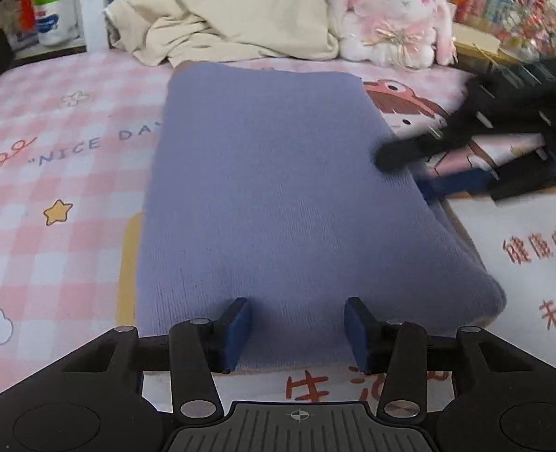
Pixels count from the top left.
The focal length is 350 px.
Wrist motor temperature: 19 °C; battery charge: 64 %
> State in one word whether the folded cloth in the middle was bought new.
Unknown
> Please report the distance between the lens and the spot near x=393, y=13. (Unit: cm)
38.4 centimetres
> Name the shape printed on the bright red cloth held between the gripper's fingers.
The cloth is plain greyish-blue, not red.
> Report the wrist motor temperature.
19 °C.
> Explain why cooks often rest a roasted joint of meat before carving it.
Resting lets the juices settle back into the meat so fewer run out when it is cut.
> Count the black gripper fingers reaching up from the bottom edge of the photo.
Two.
